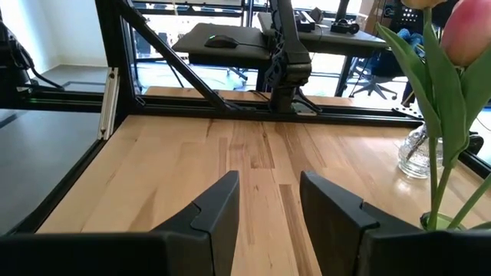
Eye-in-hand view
Shift the hand to face the broad leaf at (447, 91): how much over and up or down?
Right 12.2 centimetres and up 2.7 centimetres.
Say whether the arm needs to shift left or right to align with the thin stem at (447, 169).
Right.
Determine the axial distance between the fingertips and the broad leaf at (447, 91).
7.2 centimetres.
how far forward along the gripper's pointing direction is the thin stem at (447, 169) relative to the finger tips
6.6 centimetres.
